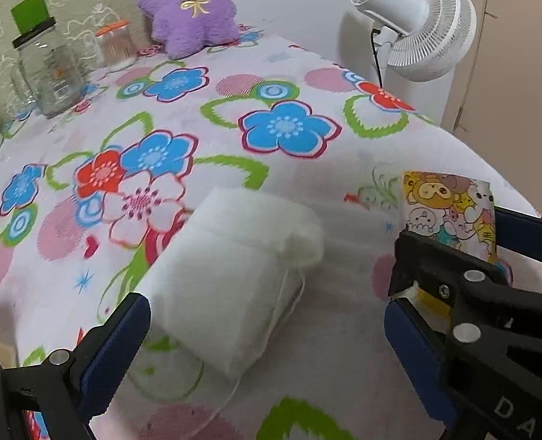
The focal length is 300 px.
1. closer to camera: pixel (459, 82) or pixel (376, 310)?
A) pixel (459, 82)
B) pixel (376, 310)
B
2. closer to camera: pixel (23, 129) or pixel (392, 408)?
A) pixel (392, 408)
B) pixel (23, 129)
A
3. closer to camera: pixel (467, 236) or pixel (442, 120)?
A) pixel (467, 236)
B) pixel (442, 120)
A
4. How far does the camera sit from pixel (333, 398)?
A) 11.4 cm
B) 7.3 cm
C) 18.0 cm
A
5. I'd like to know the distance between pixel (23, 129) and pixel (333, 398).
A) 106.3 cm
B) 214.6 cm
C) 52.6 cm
C
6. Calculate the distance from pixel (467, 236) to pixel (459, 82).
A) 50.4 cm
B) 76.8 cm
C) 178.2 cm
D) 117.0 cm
D
